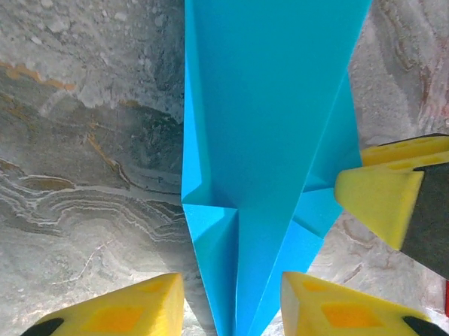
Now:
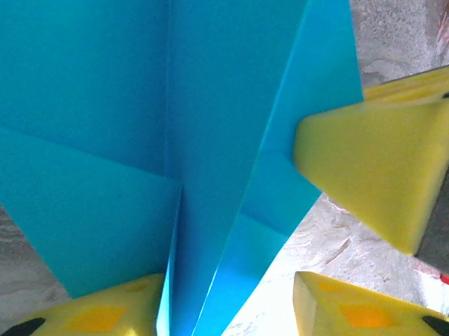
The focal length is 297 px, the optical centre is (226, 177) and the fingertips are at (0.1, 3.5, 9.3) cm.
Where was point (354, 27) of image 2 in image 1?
[357, 117]
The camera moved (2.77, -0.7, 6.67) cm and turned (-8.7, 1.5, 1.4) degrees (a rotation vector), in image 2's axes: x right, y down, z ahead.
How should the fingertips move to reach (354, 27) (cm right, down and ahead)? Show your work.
Match in image 1: (357, 117)
Lens distortion: small
Corrected for the turn = (357, 117) rotated by (8.7, -1.5, -1.4) degrees = (351, 66)
Parallax in y = 66 - 27 = 39 px
Pixels from centre = 66 - 177 = -111 px
Depth = (focal length * move down - pixels from centre * move ahead) / parallax = (297 * (-0.7) - (-111) * 6.67) / 39 = (-207.9 - (-740.37)) / 39 = 532.47 / 39 = 13.7 cm
Right of the camera = (x - centre x) * depth / focal length = (354 - 226) * 13.7 / 297 = 5.9 cm
Down from the camera = (y - centre y) * depth / focal length = (27 - 177) * 13.7 / 297 = -6.9 cm
From the fingertips = (right, down, depth) - fingertips = (5.9, -6.9, 13.7) - (0.1, 3.5, 9.3) = (5.8, -10.4, 4.4) cm
Between the fingers? no
